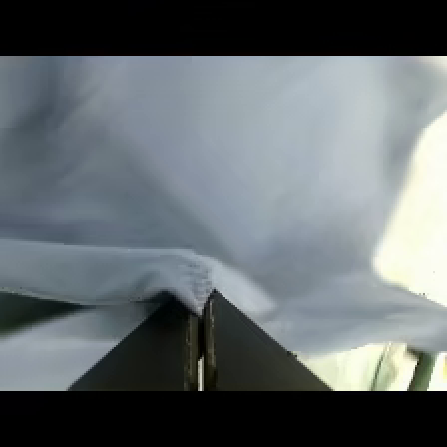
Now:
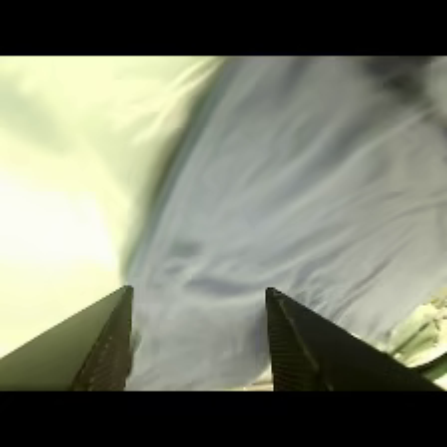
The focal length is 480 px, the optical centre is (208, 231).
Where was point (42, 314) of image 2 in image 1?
out of view
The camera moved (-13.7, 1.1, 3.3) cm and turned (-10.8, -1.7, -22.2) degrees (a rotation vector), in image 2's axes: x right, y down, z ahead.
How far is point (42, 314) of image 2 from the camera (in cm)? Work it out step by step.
In image 1: out of view, so can't triangulate
Estimated depth ~ 22.4 cm
